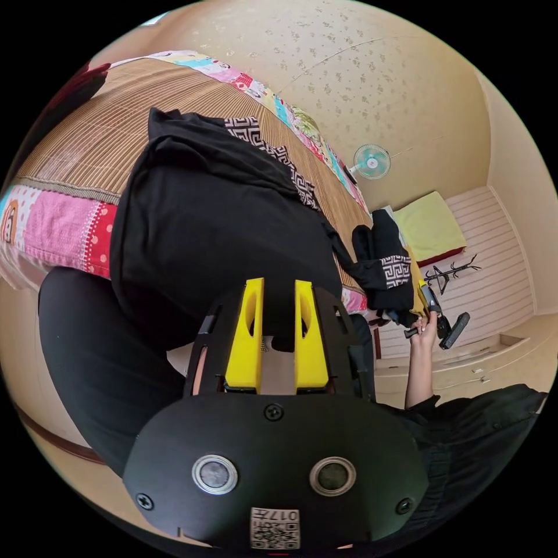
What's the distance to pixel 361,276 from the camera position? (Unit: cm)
Around 50.2 cm.
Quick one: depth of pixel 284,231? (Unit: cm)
Its depth is about 28.6 cm.
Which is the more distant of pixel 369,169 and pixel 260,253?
Pixel 369,169.
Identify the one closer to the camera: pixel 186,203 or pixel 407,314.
That's pixel 186,203.
